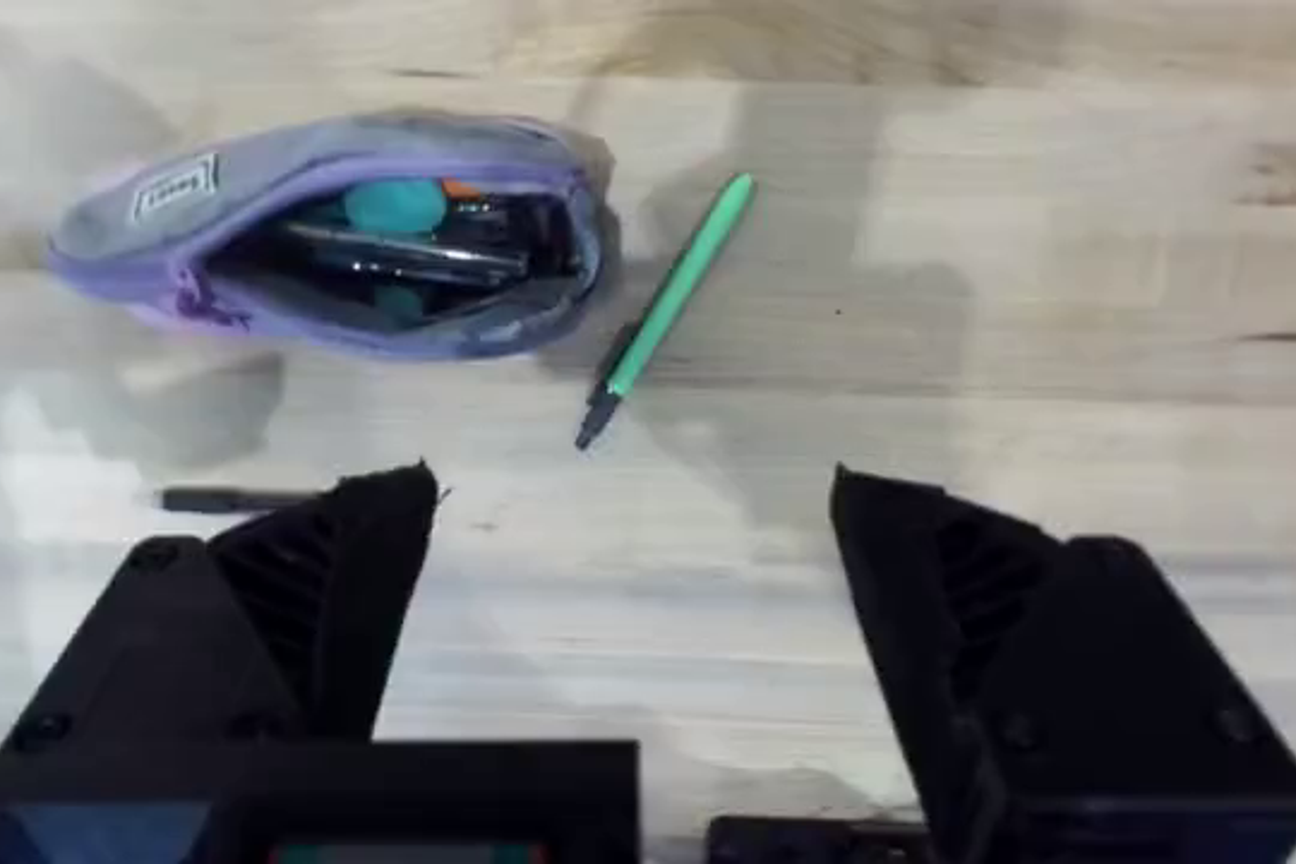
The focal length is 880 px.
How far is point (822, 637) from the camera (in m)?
0.451
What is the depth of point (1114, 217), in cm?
38.2
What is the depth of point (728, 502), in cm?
43.0
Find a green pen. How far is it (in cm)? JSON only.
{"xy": [673, 303], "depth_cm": 39.3}
